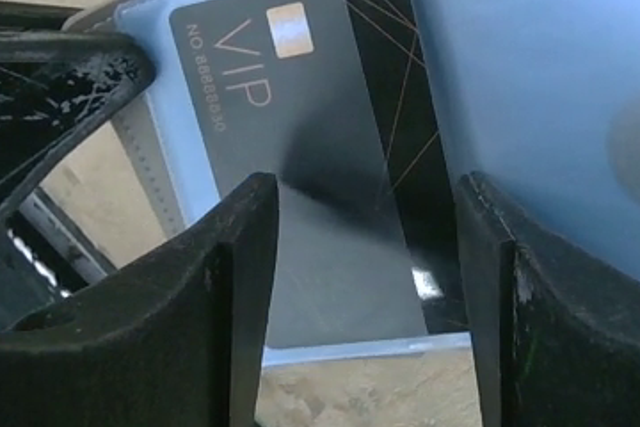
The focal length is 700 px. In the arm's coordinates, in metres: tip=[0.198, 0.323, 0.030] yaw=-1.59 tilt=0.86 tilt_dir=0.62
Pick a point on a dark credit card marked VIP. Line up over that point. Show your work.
Dark credit card marked VIP: at (299, 104)
Going straight down, the gripper lands at: (372, 184)
Error right in the picture ~ -0.015 m
Error up in the picture ~ 0.017 m
Picture right, in the arm's axes = (cos(yaw), sin(yaw)) = (cos(-1.59), sin(-1.59)) = (-0.019, -1.000)
Picture up, in the arm's axes = (-sin(yaw), cos(yaw)) = (1.000, -0.019)
Move = error right * picture right + error up * picture up = -0.015 * (-0.019, -1.000) + 0.017 * (1.000, -0.019) = (0.017, 0.015) m
Goal = tip + move = (0.198, 0.323) + (0.017, 0.015) = (0.215, 0.338) m
Length of the move = sqrt(0.017**2 + 0.015**2) = 0.023 m
Lined up already (within 0.02 m)? 0.023 >= 0.02, so no
